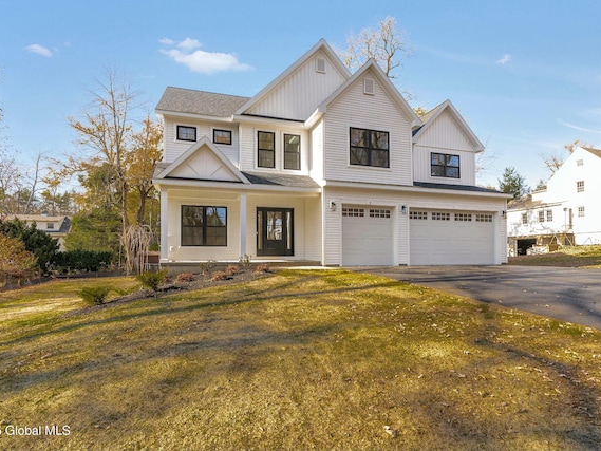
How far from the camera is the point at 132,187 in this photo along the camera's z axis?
24.3 metres

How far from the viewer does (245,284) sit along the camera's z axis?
886cm

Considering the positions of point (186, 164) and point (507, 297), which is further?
point (186, 164)

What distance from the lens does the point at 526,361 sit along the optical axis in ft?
12.2

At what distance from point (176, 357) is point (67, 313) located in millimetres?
4258

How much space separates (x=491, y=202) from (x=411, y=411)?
15020mm

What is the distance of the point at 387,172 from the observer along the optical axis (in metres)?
14.2

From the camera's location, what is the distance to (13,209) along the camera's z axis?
31.8m

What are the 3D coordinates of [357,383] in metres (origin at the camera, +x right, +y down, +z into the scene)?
(0.55, 1.52, 3.34)

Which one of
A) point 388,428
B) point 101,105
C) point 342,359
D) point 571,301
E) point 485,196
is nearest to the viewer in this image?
point 388,428

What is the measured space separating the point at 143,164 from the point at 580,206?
120 feet

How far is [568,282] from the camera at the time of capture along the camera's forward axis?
28.4 feet

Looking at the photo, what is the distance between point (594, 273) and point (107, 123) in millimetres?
26040

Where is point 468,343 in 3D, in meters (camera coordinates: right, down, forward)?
(2.07, 1.45, 4.29)

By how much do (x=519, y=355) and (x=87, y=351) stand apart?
5168 mm

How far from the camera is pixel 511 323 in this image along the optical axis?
5031 millimetres

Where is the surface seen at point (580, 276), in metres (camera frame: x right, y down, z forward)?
(8.12, 1.47, 10.10)

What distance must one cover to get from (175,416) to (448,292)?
6179mm

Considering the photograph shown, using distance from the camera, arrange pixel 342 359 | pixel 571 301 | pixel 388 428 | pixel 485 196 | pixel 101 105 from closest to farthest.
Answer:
pixel 388 428 → pixel 342 359 → pixel 571 301 → pixel 485 196 → pixel 101 105

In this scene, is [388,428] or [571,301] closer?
[388,428]

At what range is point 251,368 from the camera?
3736 mm

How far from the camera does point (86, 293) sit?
7062 millimetres

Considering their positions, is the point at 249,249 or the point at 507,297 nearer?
the point at 507,297
